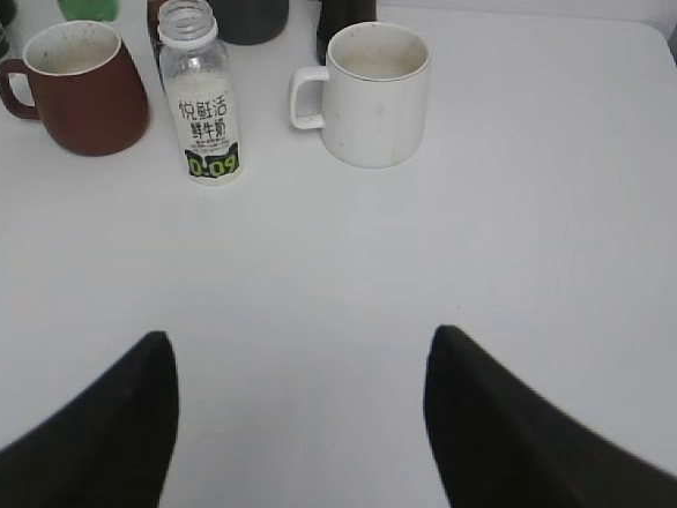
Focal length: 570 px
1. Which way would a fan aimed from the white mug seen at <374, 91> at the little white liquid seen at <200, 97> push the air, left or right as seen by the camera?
Left
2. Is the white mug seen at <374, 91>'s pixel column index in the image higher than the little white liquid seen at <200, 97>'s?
Yes
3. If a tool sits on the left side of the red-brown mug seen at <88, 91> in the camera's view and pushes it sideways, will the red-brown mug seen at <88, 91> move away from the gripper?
No
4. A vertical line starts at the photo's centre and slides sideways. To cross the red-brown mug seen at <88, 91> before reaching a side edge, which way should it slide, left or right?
Left
